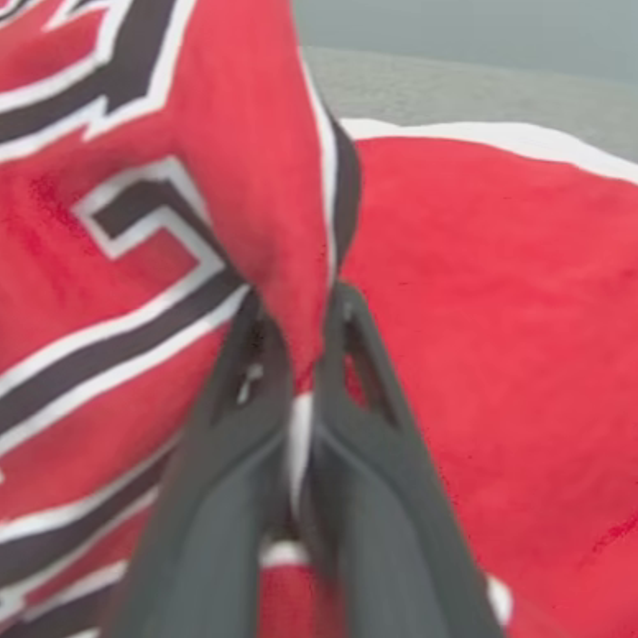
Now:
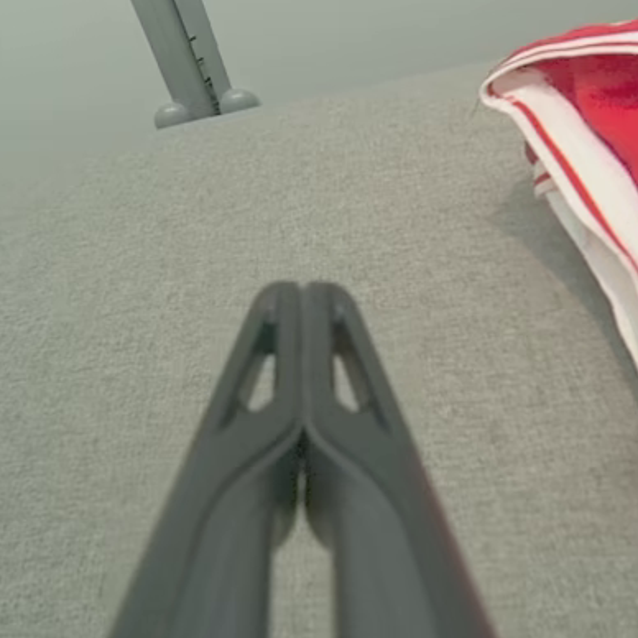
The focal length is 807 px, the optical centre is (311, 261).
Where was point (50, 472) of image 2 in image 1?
out of view
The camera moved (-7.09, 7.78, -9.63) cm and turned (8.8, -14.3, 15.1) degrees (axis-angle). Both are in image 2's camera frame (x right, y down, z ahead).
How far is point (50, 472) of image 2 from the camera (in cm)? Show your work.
Match in image 1: out of view, so can't triangulate
Depth: about 28.0 cm
